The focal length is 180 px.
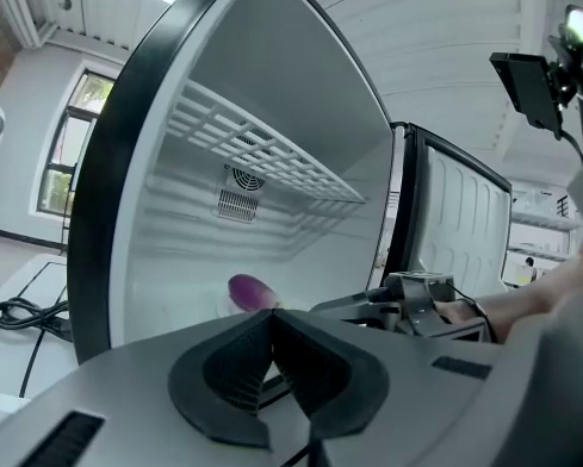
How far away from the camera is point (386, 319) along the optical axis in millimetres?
189

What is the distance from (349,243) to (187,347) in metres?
0.359

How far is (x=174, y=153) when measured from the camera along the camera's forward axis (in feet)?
0.735

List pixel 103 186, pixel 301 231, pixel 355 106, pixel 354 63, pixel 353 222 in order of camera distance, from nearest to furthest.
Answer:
1. pixel 103 186
2. pixel 354 63
3. pixel 355 106
4. pixel 353 222
5. pixel 301 231

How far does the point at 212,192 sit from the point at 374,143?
1.159ft

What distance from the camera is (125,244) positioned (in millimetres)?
65

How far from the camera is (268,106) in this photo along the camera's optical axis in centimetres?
29.3

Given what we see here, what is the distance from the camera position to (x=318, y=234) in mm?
427

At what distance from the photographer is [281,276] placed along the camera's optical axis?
1.522ft

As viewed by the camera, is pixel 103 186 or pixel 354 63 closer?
pixel 103 186

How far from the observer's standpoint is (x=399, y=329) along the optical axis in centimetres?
16.8

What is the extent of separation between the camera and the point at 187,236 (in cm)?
27.7

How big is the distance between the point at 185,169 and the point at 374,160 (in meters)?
0.372

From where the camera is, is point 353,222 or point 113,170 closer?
point 113,170

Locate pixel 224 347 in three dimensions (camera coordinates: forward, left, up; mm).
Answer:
(67, 27, -49)

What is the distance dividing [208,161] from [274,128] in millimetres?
177

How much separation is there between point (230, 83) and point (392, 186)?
13.92 inches

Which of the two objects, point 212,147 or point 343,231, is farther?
point 343,231

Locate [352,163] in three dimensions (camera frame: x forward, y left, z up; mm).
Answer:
(390, -142, 157)

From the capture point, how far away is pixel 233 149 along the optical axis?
221 mm

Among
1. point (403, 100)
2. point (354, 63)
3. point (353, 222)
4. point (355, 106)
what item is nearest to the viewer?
point (354, 63)

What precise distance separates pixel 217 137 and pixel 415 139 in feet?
1.232

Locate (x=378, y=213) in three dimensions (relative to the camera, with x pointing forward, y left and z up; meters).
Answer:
(0.348, -0.175, 0.038)
